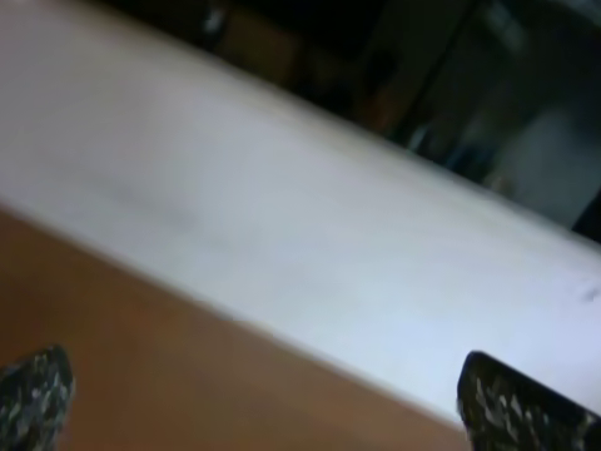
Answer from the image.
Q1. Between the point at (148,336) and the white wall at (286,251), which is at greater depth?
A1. The white wall at (286,251), I'd say.

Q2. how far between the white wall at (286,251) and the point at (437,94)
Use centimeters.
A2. I get 38.6 centimeters.

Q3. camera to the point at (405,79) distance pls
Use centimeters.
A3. Approximately 73.0 centimeters.

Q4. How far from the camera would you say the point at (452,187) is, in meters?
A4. Looks like 0.649 meters.

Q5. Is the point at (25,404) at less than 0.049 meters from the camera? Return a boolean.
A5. false

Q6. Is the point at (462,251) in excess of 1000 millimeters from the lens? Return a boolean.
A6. false

